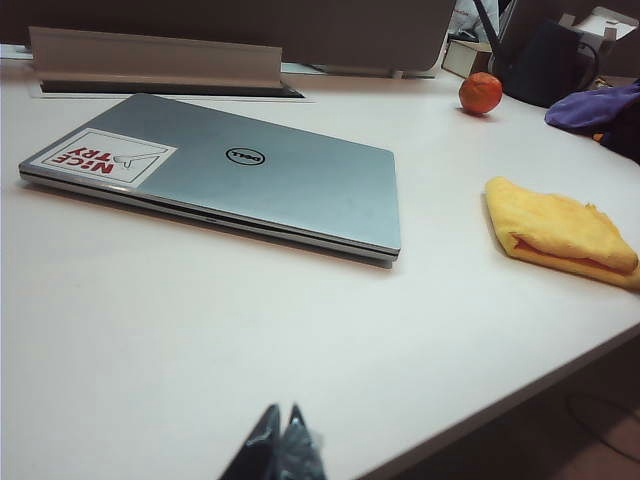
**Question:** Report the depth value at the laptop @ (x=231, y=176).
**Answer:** ~42.7 centimetres

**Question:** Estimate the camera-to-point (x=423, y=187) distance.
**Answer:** ~54.6 centimetres

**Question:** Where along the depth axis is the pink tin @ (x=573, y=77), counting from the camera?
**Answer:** Pink tin not visible

